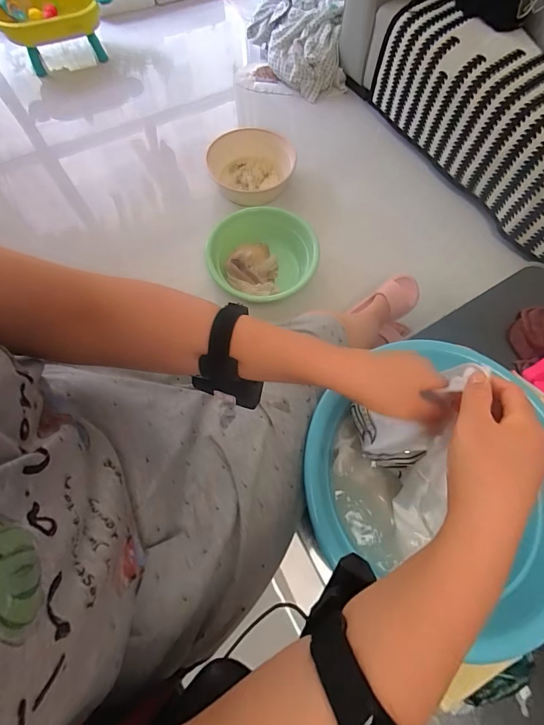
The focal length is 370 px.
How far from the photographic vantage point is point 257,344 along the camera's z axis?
32.6 centimetres

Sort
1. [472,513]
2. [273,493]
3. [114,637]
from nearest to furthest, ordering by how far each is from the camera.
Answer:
[472,513] → [114,637] → [273,493]

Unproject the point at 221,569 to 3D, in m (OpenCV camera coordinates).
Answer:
(-0.049, 0.199, 0.426)

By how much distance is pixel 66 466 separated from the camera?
0.27 meters

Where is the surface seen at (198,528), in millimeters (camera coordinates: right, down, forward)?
(-73, 160, 423)

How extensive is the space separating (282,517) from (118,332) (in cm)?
30.0

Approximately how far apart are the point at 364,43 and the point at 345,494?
1.65m

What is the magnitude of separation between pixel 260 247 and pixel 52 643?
46.57 inches

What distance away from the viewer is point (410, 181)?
4.829 feet

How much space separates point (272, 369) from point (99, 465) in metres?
0.16

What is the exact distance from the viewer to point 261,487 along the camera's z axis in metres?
0.47

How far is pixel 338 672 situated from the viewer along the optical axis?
0.24m

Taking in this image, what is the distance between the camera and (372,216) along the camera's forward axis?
1.69 metres

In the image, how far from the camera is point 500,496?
0.774 feet

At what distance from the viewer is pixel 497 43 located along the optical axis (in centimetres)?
95.8

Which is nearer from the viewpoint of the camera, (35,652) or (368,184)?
(35,652)

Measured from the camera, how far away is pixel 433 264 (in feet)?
5.10

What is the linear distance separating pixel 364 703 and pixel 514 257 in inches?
55.47

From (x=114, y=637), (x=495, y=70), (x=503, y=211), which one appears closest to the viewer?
(x=114, y=637)

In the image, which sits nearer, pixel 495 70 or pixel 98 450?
pixel 98 450

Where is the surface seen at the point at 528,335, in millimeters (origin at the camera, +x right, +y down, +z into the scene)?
(478, -58, 667)

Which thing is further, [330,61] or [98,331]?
[330,61]

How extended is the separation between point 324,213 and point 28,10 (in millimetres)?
1574
